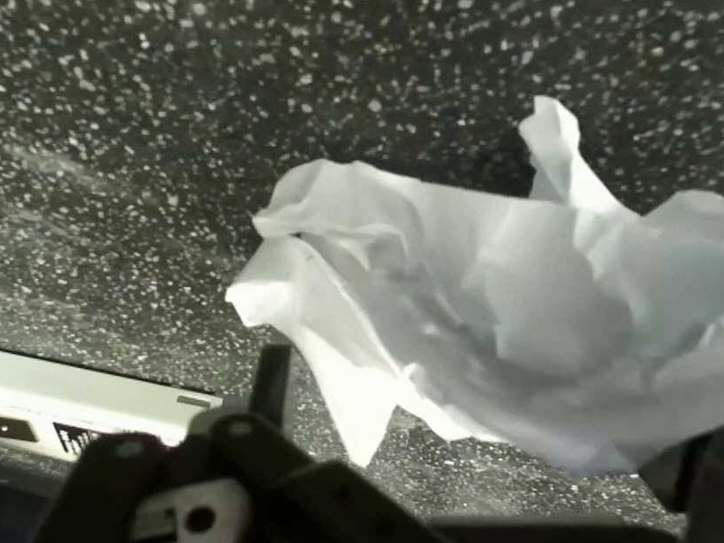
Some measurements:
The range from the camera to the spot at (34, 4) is 145 mm.
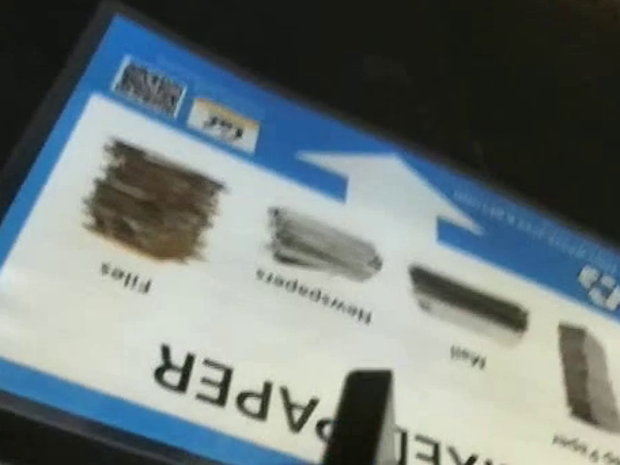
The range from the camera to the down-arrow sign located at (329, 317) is 375 mm.
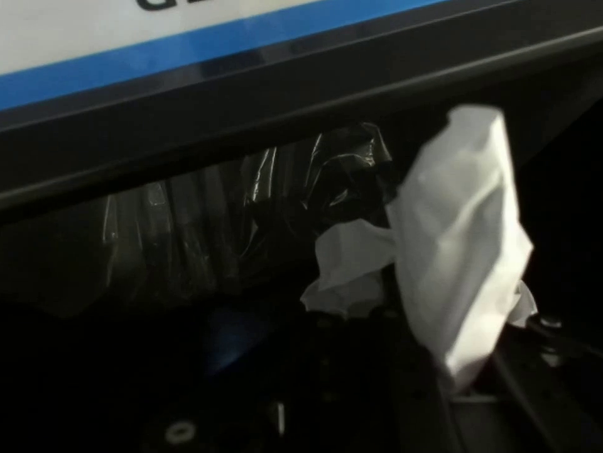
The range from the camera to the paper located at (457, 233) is 109 mm.
